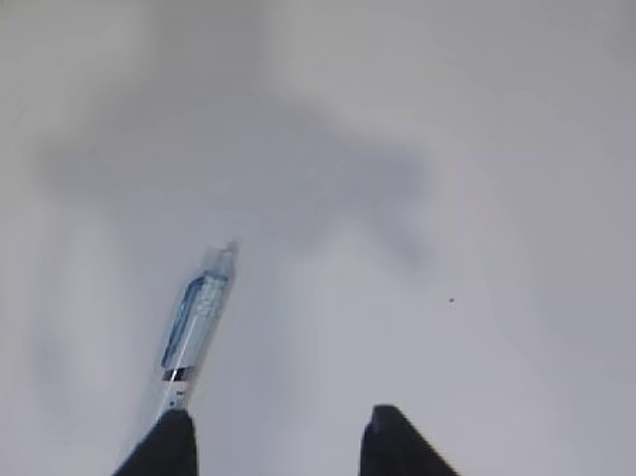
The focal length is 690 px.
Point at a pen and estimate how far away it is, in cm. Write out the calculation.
Position in the image: (202, 301)
Opposite edges: (173, 323), (211, 337)
Apparent size = √((211 - 173)² + (337 - 323)²) = 40 px
True size ≈ 1.8 cm
Distance from the camera = focal length × true size / apparent size = 690 × 1.8 / 40 = 31.1 cm
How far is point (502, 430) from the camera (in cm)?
29.5
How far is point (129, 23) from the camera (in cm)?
31.5
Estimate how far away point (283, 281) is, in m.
0.306
